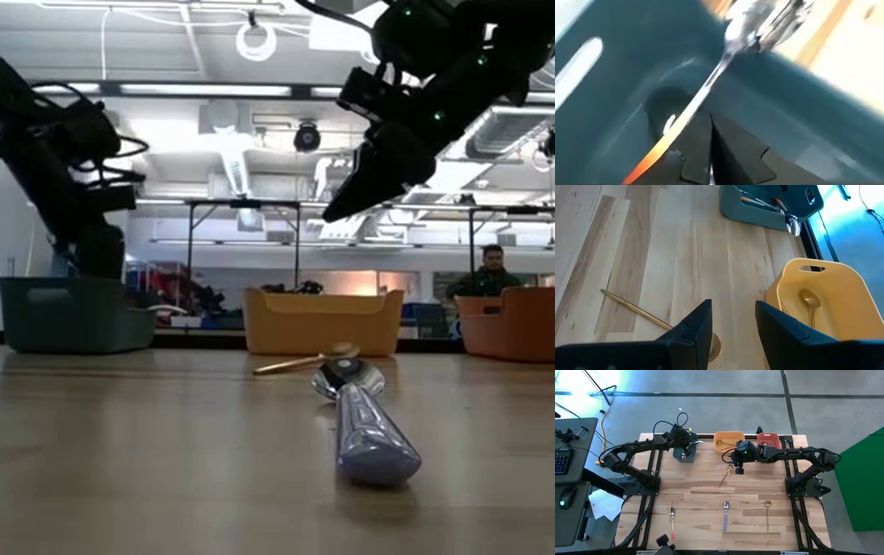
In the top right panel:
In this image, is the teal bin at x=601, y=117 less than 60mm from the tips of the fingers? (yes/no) no
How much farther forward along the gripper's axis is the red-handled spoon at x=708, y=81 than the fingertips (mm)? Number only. 46
